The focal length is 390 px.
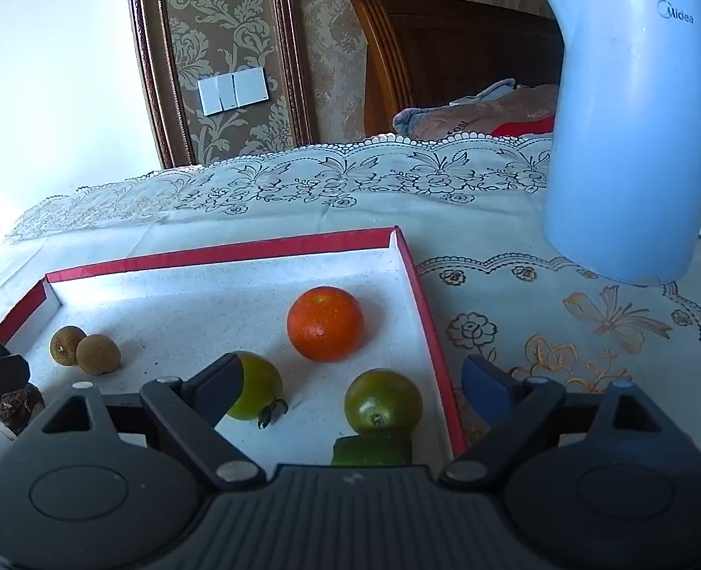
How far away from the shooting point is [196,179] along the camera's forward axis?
534 mm

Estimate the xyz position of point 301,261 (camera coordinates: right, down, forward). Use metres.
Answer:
(-0.034, -0.016, 0.274)

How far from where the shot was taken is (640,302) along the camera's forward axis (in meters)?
0.216

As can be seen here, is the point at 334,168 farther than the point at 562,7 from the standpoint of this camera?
Yes

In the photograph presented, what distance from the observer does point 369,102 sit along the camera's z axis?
1.103 metres

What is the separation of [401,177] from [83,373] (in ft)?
1.241

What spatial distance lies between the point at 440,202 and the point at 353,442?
0.284 meters

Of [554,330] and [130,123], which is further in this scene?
[130,123]

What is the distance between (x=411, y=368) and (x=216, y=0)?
928mm

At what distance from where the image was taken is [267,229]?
0.362 meters

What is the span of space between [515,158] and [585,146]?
9.72 inches

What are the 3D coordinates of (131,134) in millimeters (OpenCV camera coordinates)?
(-507, -339, 754)

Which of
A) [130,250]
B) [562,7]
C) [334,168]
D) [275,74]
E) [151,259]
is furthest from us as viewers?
[275,74]

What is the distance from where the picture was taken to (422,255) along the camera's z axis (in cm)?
29.8

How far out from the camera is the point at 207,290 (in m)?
0.282

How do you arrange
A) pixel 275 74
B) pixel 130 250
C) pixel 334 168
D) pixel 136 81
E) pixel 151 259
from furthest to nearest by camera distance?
pixel 275 74
pixel 136 81
pixel 334 168
pixel 130 250
pixel 151 259

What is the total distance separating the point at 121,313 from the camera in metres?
0.271

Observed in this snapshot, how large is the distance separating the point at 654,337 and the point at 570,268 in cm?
8.8

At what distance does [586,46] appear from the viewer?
0.642 ft

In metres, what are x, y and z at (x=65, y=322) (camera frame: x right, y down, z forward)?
(-0.241, 0.036, 0.268)

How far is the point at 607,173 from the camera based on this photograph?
0.222 meters

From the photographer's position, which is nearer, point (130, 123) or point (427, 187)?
point (427, 187)

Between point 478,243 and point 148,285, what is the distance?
264mm
